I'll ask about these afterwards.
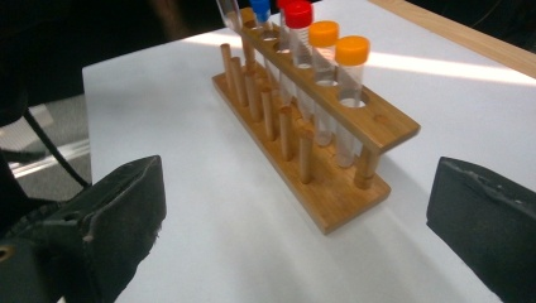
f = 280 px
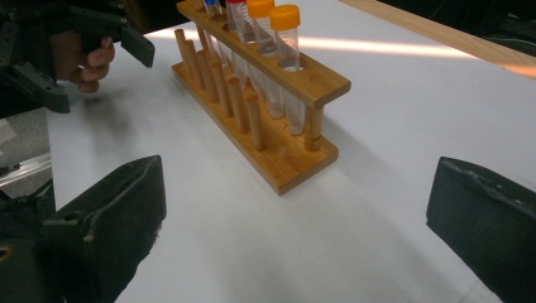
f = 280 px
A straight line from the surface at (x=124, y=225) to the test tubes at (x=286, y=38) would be 6.7 in long.
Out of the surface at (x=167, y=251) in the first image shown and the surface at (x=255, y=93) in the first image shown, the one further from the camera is the surface at (x=255, y=93) in the first image shown.
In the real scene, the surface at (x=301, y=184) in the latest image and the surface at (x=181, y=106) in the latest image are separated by 7.0 in, point to point.
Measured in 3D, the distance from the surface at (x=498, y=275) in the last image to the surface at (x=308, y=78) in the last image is 6.3 in.
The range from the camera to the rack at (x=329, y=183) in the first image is 9.2 in.
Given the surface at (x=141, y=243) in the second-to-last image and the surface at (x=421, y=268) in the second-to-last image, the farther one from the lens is the surface at (x=421, y=268) in the second-to-last image.
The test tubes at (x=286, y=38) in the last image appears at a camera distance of 7.7 in.
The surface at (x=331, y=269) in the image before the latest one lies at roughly 7.9 in from the camera.
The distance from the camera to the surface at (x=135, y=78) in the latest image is 14.7 in.
